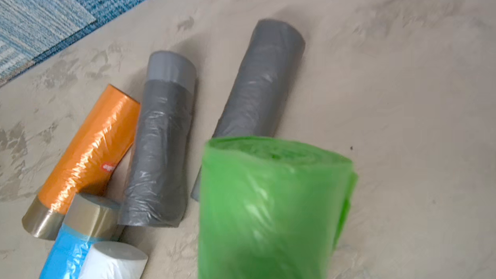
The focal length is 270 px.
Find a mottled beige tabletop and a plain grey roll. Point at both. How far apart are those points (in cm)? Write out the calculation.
Mottled beige tabletop: at (459, 79), depth: about 20.3 cm
Plain grey roll: at (261, 83), depth: about 21.2 cm
Offset across the image: about 15.1 cm
Depth offset = 21.2 - 20.3 = 0.9 cm
Distance = sqrt(offset across the image^2 + depth offset^2) = sqrt(15.1^2 + 0.9^2) = 15.1 cm
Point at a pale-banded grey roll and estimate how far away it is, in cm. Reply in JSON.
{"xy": [157, 144], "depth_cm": 23.0}
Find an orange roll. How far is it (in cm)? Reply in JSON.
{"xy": [92, 149], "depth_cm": 26.1}
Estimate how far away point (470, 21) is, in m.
0.21
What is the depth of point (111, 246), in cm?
23.6
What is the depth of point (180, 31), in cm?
31.2
